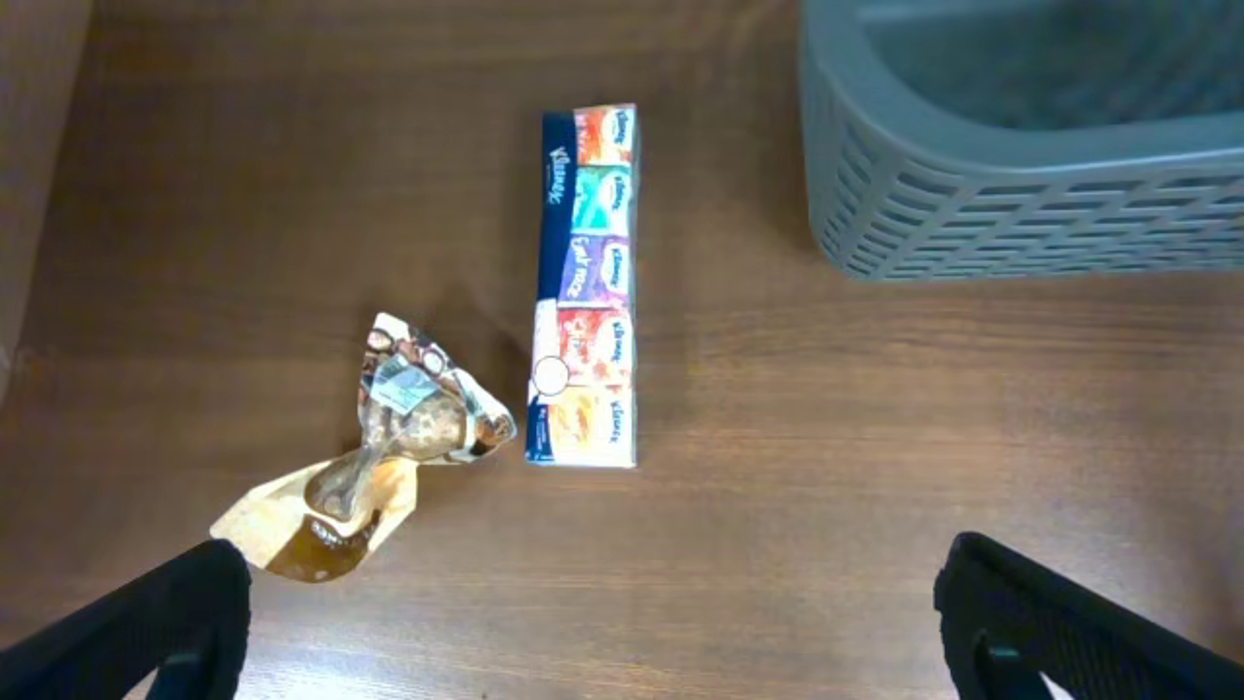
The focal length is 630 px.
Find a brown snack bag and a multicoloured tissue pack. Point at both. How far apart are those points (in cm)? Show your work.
Brown snack bag: at (308, 522), depth: about 44.7 cm
Multicoloured tissue pack: at (580, 389), depth: about 43.6 cm
Difference in the image plane: about 21.7 cm
Depth difference = 44.7 - 43.6 = 1.1 cm
Straight-line distance = sqrt(difference in the image plane^2 + depth difference^2) = sqrt(21.7^2 + 1.1^2) = 21.7 cm
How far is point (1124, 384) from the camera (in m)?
0.45
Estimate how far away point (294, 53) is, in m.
0.60
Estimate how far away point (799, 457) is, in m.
0.47
